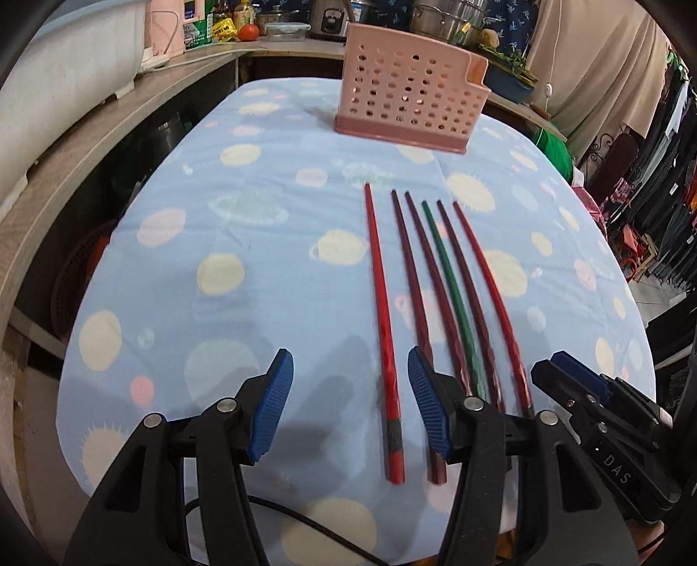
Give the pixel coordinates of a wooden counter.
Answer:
[87,144]

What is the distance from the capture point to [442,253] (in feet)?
0.681

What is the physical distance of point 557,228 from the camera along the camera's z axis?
10.71 inches

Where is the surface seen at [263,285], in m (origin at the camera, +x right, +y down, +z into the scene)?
(-0.057, 0.002, 0.171)

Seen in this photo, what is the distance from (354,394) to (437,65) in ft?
1.067

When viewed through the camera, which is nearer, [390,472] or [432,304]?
[390,472]

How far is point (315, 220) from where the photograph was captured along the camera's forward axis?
0.683 feet

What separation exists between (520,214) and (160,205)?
386 millimetres

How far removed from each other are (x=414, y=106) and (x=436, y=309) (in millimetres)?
242

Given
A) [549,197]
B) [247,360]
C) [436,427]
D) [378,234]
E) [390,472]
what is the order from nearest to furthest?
1. [436,427]
2. [390,472]
3. [247,360]
4. [378,234]
5. [549,197]

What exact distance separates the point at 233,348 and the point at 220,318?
0.074 feet

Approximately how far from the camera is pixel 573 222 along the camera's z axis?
29.5 cm

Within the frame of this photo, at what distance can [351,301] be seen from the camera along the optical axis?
0.571ft

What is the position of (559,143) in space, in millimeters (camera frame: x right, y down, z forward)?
(880, -584, 748)

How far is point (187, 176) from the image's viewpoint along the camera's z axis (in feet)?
0.722

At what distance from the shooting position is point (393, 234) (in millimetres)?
213

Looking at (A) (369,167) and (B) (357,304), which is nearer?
(B) (357,304)

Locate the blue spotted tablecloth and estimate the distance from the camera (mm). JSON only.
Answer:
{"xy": [244, 227], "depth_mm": 195}

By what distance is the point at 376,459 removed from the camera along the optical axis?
12.3 centimetres

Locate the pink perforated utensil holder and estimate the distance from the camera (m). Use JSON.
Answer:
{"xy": [409, 98], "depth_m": 0.253}

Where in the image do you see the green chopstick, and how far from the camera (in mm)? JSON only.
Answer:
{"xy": [453, 287], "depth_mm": 191}
